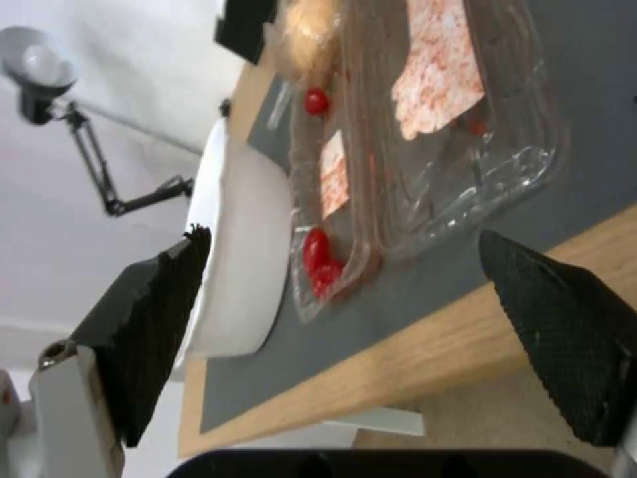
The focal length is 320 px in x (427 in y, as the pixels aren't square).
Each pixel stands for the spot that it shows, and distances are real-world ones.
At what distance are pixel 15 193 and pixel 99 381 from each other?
1.237 m

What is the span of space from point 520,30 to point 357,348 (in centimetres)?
19.0

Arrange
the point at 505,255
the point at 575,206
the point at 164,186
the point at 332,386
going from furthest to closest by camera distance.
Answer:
the point at 164,186
the point at 332,386
the point at 575,206
the point at 505,255

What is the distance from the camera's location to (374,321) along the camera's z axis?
0.239 meters

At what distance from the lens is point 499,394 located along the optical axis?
0.888 m

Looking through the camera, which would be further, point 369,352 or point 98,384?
point 369,352

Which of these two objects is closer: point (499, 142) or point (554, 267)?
point (554, 267)

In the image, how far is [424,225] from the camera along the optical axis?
205 mm

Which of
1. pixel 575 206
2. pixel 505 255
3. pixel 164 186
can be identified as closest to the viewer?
pixel 505 255

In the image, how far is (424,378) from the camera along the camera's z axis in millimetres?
190

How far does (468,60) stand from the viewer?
197mm

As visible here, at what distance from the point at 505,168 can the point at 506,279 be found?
0.090 m

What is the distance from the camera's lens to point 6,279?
3.024ft

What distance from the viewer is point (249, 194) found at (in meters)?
0.342

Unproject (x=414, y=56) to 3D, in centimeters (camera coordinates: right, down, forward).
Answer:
(6.8, -9.8, 23.3)

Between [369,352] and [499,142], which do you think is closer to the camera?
[499,142]

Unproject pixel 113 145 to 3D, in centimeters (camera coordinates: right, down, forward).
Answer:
(-65.4, -21.5, 101.5)

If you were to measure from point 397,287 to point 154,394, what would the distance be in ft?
0.545

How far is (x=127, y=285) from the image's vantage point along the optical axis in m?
0.088

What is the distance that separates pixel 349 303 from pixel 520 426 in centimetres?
81.7

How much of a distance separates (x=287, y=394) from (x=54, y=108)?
0.792 metres

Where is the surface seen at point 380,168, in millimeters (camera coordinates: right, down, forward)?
(47, -40, 253)

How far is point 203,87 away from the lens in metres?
0.931
